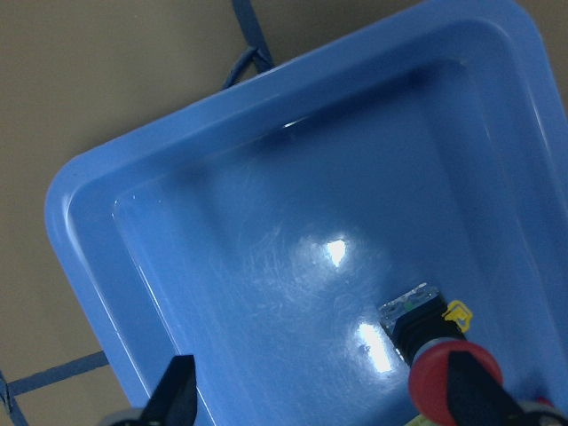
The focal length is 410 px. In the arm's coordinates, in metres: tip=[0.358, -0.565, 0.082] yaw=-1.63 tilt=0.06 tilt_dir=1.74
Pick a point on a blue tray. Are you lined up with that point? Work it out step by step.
Blue tray: pixel (240, 234)
Going straight down, the gripper lands at: (316, 294)
Error right in the image ≈ -0.043 m
Error up in the image ≈ 0.037 m
Image right, in the arm's axes = (cos(yaw), sin(yaw)) = (cos(-1.63), sin(-1.63)) = (-0.059, -0.998)
Image up, in the arm's axes = (-sin(yaw), cos(yaw)) = (0.998, -0.059)
Move = error right × image right + error up × image up = -0.043 × (-0.059, -0.998) + 0.037 × (0.998, -0.059) = (0.039, 0.041) m
Goal = tip + move = (0.358, -0.565) + (0.039, 0.041) = (0.397, -0.524) m
Distance to move = √(0.039² + 0.041²) = 0.057 m
Lined up (within 0.02 m)? 0.057 ≥ 0.02, so no
